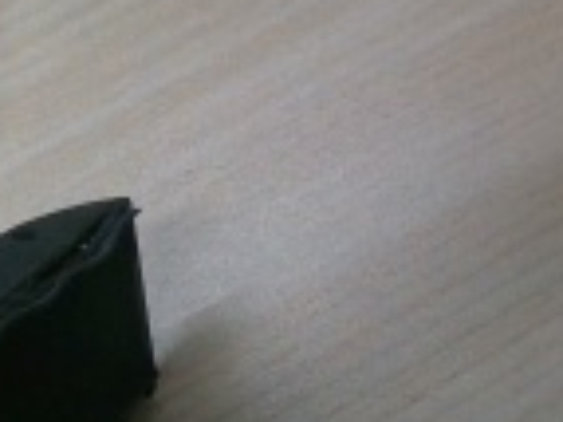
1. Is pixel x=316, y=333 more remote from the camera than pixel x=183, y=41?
No
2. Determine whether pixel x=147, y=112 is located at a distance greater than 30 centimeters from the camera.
No
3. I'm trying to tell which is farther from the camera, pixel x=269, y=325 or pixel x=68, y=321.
Pixel x=269, y=325 is farther.
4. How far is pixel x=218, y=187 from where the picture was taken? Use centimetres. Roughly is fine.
Around 12 centimeters.
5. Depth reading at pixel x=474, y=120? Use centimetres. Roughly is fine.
It's 11 centimeters away.
